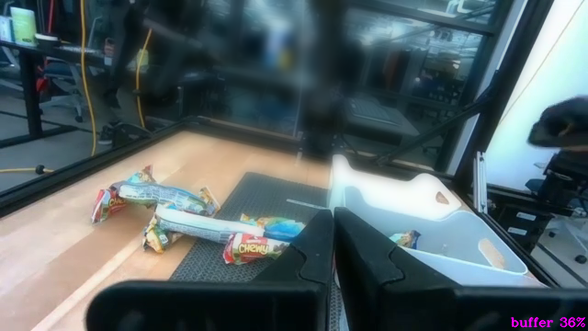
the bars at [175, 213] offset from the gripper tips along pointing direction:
0.235 m
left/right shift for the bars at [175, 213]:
0.165 m left
